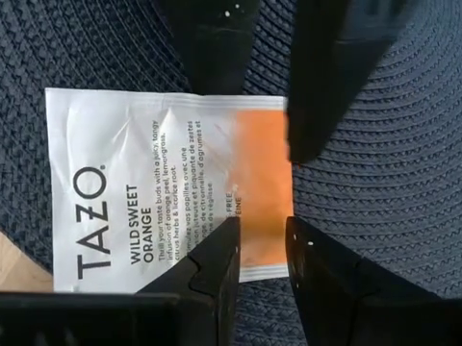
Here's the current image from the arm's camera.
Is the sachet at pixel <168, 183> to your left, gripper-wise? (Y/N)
Y
